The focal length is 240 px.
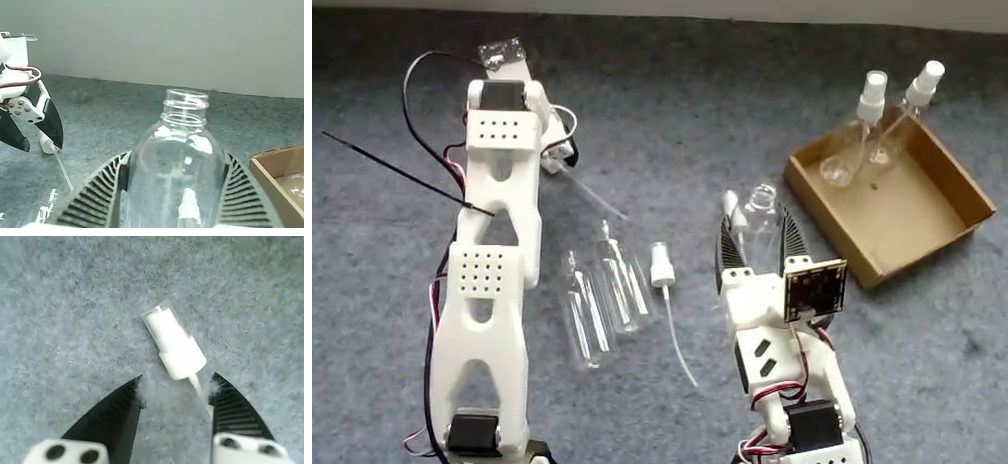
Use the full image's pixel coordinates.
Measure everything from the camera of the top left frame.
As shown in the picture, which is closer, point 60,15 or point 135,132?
point 135,132

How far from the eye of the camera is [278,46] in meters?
0.395

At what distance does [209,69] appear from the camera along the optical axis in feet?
1.472

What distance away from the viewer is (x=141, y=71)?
488 millimetres

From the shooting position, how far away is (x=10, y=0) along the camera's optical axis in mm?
488

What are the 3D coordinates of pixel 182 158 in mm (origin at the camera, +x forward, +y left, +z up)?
(126, -16, -23)

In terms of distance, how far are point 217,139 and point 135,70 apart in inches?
9.22

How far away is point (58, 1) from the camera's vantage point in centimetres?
46.2

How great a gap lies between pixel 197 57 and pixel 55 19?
0.944 ft

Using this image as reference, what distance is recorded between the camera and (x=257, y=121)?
1.234 feet

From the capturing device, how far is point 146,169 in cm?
13.1

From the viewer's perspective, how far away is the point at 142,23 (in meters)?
0.438

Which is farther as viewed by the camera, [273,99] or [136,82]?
[136,82]

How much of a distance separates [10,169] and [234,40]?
384mm

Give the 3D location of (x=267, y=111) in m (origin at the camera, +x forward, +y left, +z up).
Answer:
(0.400, -0.195, 0.005)

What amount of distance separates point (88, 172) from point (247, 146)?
0.693 feet

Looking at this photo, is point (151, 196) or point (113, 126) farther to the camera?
point (113, 126)

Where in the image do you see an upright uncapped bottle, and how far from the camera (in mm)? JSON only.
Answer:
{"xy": [185, 121], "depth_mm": 131}
